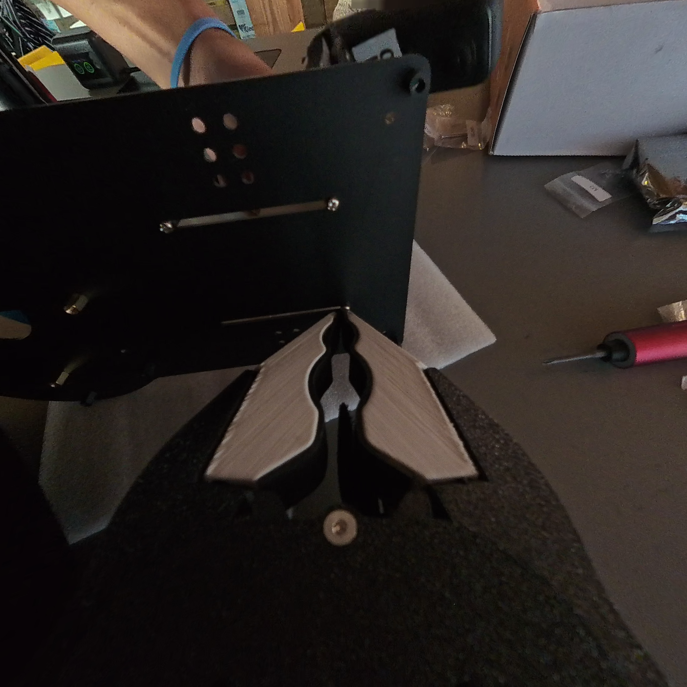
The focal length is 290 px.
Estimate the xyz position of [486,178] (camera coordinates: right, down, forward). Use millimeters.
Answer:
(122, -141, 246)

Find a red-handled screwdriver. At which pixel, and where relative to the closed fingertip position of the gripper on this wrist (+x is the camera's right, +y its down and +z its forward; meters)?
(639, 344), offset (0.150, 0.015, -0.007)

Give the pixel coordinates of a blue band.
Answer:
(185, 42)

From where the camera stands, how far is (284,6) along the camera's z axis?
180.6cm

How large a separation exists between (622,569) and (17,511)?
30.7 cm

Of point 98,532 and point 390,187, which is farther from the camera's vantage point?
point 98,532

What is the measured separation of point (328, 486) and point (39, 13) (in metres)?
5.86

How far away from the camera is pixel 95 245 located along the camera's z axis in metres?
0.12

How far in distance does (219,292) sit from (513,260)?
19.4 centimetres

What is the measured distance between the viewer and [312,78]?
0.09 m

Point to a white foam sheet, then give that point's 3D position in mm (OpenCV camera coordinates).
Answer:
(439, 316), at (63, -18, 189)

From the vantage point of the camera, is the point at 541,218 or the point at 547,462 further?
the point at 541,218

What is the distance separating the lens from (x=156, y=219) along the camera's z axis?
0.367ft

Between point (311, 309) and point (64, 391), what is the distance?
0.17 metres

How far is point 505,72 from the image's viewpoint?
229 mm

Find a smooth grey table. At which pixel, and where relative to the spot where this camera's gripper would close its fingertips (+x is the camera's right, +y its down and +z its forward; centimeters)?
(539, 446), offset (10.1, 6.8, -0.4)

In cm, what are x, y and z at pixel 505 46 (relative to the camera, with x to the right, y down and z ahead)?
(13.4, -24.5, 23.8)

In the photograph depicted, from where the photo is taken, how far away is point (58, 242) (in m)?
0.12

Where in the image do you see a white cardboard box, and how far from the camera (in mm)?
(594, 74), 196 mm

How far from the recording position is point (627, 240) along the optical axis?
197mm

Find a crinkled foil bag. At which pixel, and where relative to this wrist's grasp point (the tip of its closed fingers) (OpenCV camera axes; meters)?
(661,193), offset (0.212, -0.084, 0.039)

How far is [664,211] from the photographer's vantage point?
18.7cm

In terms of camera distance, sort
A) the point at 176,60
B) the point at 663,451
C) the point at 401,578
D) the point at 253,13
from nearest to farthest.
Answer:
the point at 401,578 < the point at 663,451 < the point at 176,60 < the point at 253,13
